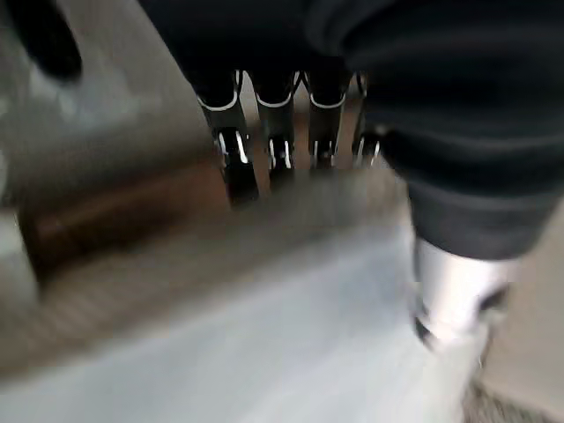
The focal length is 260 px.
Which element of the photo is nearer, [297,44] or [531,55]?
[531,55]

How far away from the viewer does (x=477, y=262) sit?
0.525ft

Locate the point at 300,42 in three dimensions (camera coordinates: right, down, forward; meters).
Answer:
(0.003, -0.046, 0.072)

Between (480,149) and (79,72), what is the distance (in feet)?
2.319

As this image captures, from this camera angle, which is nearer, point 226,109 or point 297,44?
point 297,44

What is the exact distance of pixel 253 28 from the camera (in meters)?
0.077

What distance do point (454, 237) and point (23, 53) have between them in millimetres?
748

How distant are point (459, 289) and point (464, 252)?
0.128ft

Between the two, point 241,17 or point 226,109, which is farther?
point 226,109

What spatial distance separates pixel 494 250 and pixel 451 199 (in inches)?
3.30

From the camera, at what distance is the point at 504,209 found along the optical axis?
0.087m

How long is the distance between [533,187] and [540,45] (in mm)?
49

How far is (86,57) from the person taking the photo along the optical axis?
0.527 m

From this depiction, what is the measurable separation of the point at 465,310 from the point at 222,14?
23.1cm

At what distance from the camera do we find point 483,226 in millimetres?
137

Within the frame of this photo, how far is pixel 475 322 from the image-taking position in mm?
204

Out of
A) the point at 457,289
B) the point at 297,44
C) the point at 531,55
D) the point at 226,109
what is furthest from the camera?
the point at 457,289

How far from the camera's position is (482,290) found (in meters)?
0.176

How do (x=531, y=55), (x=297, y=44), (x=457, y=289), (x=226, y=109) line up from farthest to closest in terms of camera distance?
(x=457, y=289) → (x=226, y=109) → (x=297, y=44) → (x=531, y=55)

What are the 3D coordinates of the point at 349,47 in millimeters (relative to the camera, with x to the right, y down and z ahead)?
(13, -37, 58)

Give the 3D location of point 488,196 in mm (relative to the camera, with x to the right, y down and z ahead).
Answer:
(64, -5, 84)

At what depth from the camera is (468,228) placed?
0.142m

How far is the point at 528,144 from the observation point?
62mm
